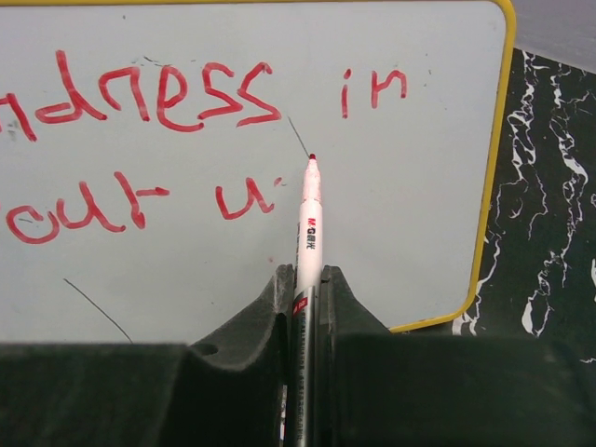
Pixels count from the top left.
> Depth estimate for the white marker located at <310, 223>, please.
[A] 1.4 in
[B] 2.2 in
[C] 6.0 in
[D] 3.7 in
[C]
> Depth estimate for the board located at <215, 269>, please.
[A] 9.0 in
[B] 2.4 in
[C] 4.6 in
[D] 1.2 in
[A]
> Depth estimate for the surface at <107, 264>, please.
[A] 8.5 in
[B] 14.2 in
[A]
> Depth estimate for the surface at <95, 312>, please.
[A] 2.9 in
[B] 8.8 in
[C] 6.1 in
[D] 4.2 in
[B]
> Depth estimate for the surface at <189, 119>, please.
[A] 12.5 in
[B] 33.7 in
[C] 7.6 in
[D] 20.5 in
[C]
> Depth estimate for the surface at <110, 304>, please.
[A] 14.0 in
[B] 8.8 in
[B]
